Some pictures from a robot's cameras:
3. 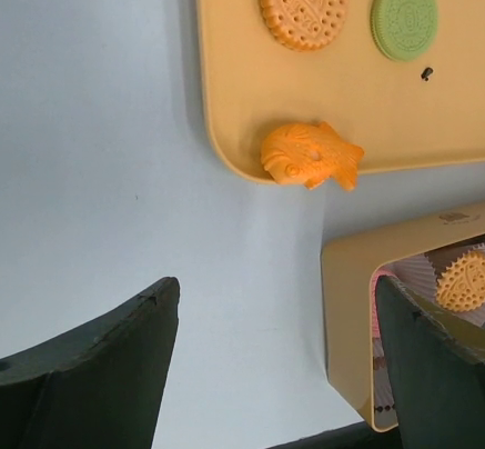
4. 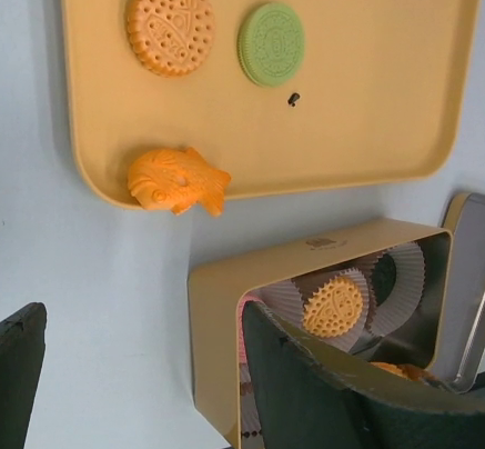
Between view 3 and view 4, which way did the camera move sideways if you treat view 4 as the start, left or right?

left

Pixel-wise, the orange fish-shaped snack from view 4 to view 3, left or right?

right

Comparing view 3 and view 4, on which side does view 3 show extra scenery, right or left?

left

